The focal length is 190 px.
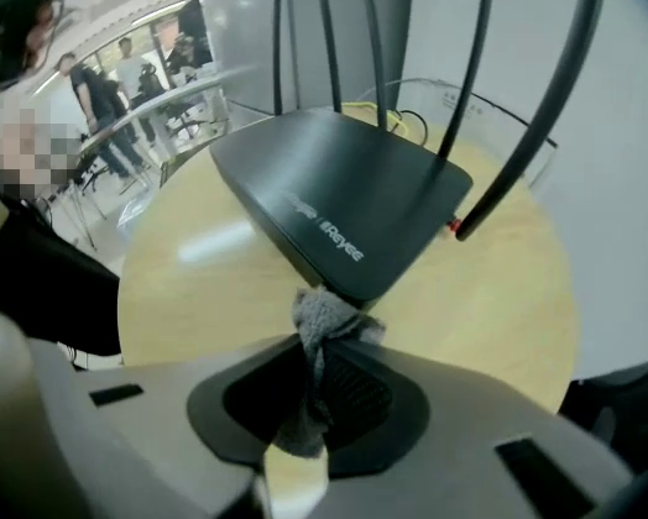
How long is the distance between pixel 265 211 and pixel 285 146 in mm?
92

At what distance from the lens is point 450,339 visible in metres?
0.121

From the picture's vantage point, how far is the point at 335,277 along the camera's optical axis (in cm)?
9.9

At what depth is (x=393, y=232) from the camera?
113 millimetres

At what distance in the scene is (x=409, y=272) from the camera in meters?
0.149

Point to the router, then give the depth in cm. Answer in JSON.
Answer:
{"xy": [341, 193], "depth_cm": 13.1}

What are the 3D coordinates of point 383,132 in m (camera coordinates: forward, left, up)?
(0.181, -0.070, 0.144)

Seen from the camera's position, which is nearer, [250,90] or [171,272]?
[171,272]

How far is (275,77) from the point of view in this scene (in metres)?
0.183

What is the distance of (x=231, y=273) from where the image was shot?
0.150 m

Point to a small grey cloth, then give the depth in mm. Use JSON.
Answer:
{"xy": [324, 318], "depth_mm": 104}

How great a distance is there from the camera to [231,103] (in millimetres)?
561

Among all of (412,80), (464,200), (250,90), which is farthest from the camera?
(250,90)

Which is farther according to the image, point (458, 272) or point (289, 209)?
point (458, 272)

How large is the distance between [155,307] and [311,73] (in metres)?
0.562

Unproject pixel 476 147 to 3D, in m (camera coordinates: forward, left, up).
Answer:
(0.274, -0.309, 0.215)

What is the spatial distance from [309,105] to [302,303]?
1.743 ft

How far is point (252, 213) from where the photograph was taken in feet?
0.524

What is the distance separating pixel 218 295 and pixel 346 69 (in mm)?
638
